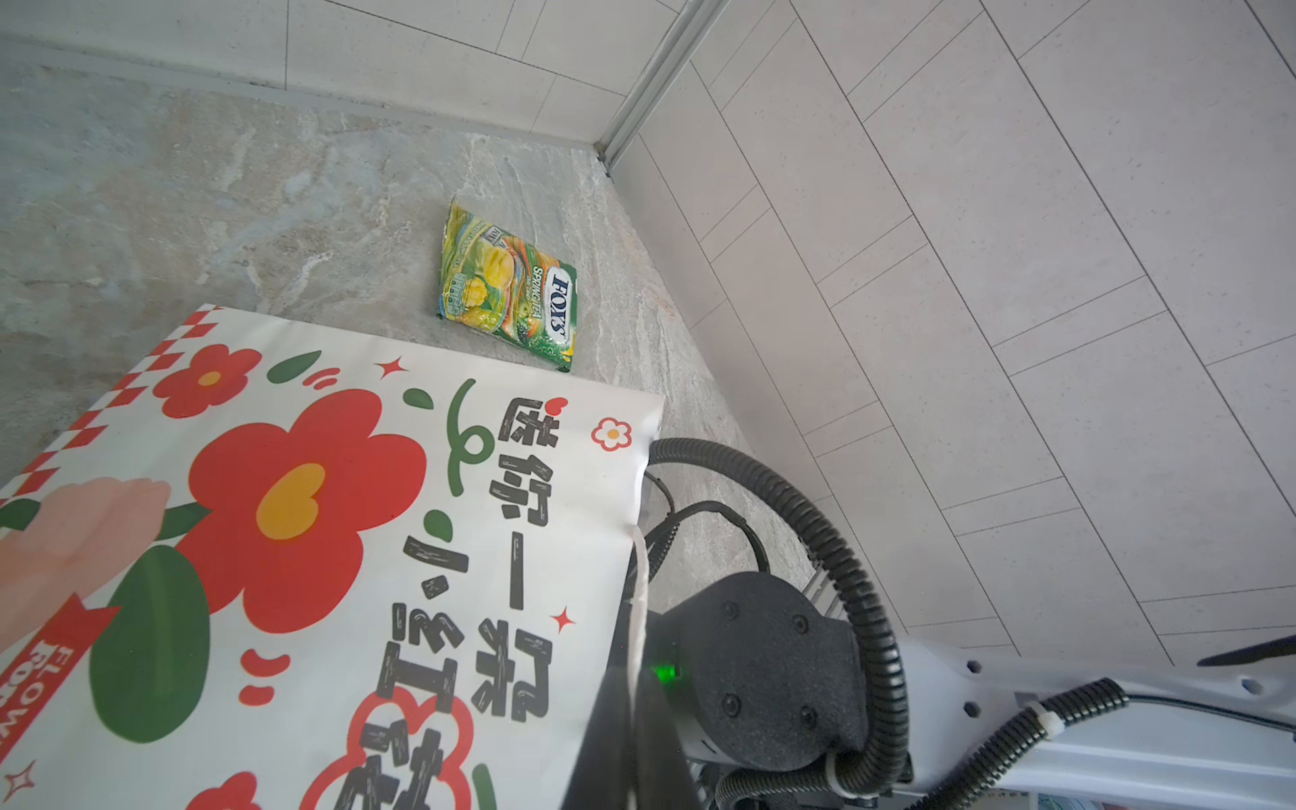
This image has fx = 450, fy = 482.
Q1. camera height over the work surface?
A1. 0.387 metres.

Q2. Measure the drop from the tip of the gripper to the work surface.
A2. 0.301 metres.

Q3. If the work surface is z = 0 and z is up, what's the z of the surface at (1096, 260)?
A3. 0.408 metres.

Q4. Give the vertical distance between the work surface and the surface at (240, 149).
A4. 0.000 metres.

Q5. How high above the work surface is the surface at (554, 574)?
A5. 0.230 metres.

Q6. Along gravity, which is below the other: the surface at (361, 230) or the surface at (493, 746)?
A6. The surface at (361, 230).

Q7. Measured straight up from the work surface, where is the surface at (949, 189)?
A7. 0.339 metres.

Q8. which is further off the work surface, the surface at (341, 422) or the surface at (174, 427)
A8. The surface at (341, 422).

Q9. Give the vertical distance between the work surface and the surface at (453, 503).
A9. 0.210 metres.

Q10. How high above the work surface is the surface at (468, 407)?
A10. 0.207 metres.

